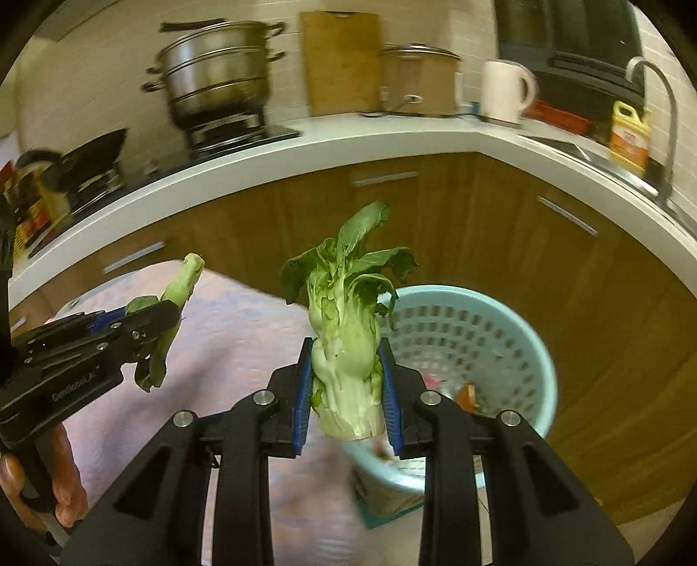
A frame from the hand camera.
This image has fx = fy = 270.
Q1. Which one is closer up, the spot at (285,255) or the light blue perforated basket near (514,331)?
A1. The light blue perforated basket near (514,331) is closer to the camera.

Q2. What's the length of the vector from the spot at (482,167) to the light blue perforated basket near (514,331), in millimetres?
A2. About 415 mm apart.

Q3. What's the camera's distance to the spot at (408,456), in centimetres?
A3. The depth is 6.4 cm.

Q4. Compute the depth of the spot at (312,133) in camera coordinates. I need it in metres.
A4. Its depth is about 0.464 m.

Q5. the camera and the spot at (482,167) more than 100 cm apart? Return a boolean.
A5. false

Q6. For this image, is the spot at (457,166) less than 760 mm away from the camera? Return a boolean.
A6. true

